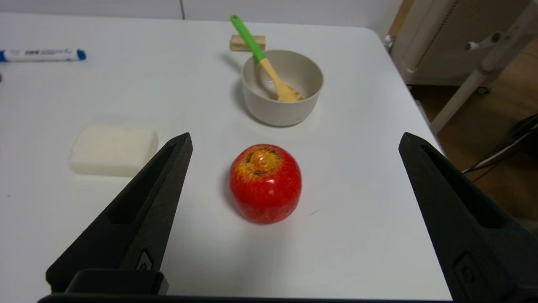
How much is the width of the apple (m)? 0.072 m
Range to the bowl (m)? 0.361 m
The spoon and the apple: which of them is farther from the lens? The spoon
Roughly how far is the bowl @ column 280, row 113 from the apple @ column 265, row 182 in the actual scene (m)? 0.134 m
